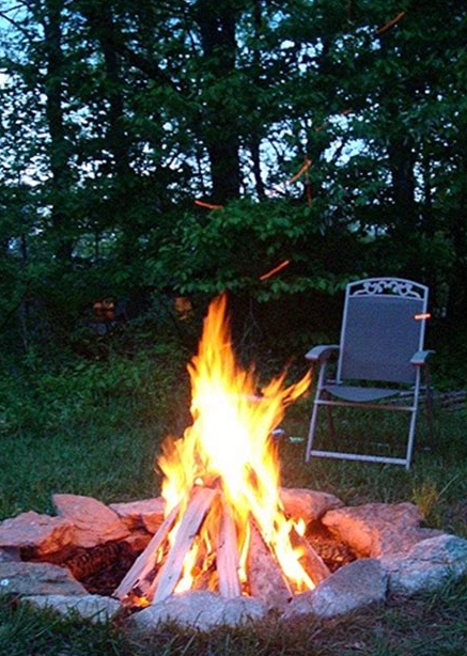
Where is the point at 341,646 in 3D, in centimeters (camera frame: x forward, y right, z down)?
(215, 27, 78)

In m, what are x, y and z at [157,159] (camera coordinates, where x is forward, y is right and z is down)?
(7.10, -0.62, -1.37)

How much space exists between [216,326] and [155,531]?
3.63 m

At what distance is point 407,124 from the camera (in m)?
6.20

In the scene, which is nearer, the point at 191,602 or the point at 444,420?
the point at 191,602

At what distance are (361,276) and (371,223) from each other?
0.67 meters

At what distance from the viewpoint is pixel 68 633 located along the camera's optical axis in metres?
2.15

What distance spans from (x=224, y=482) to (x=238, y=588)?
411 millimetres

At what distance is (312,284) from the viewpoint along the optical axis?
663 centimetres

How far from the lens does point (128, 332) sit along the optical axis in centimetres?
727

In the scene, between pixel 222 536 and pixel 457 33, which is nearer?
pixel 222 536

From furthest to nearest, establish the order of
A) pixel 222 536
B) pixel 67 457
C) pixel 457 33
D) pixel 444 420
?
1. pixel 457 33
2. pixel 444 420
3. pixel 67 457
4. pixel 222 536

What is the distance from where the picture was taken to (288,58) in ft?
22.2

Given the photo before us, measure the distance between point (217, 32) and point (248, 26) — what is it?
1.82ft

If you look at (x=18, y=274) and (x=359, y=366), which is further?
(x=18, y=274)

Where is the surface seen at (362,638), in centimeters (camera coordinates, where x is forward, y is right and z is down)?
(219, 32, 78)

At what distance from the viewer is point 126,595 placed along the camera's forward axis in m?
2.69

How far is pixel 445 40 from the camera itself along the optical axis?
677cm

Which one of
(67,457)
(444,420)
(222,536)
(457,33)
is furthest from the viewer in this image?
(457,33)

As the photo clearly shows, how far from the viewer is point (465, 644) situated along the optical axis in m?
2.14

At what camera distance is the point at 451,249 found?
8.38 metres

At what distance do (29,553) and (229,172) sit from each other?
4955 millimetres

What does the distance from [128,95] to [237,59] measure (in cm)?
97
